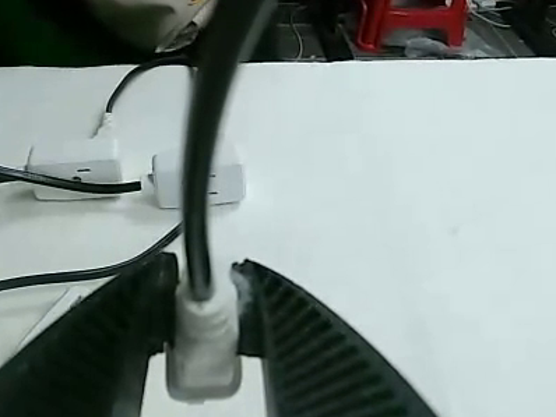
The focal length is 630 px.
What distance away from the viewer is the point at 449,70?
18.52 inches

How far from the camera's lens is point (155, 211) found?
346 millimetres

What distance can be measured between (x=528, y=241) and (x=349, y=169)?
105 millimetres

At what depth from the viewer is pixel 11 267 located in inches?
12.28

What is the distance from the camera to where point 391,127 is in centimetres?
41.5

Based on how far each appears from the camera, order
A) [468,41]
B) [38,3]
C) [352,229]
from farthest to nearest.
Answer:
[468,41], [38,3], [352,229]

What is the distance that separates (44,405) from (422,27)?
5.966 ft

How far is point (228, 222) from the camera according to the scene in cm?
34.2

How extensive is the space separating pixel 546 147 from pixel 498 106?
4.8cm

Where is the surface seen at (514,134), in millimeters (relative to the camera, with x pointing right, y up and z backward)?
(152, 48, -414)

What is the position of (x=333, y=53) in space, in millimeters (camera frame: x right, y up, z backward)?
(154, 432, -1748)

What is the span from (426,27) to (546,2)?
0.375 m

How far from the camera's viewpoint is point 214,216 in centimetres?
34.4

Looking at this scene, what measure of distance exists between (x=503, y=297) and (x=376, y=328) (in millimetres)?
67

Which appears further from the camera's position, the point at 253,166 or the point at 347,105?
the point at 347,105

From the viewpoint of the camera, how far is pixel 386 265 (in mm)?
325

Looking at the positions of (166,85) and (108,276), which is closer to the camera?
(108,276)

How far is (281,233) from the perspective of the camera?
33.8 centimetres

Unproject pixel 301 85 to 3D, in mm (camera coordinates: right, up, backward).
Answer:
(16, 88, -448)

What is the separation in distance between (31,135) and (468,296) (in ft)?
0.903

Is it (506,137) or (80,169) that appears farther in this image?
(506,137)

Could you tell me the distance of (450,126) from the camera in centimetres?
41.9

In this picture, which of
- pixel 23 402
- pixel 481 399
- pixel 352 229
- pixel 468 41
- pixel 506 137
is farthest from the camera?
pixel 468 41
